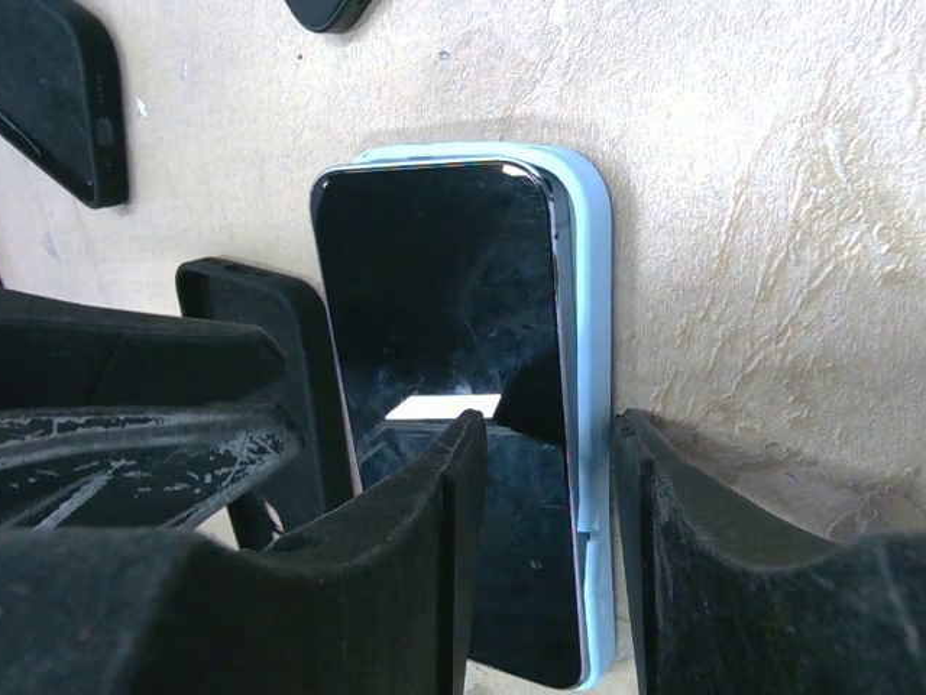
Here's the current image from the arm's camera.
[request] Should you shift left or right to be lined up with the phone case near [23, 51]? Tell me briefly.
[reply] The answer is left.
[request] Give the along-axis distance from the fingertip plane to the phone case near [23, 51]. Tell me briefly.
[reply] Around 7.0 inches forward.
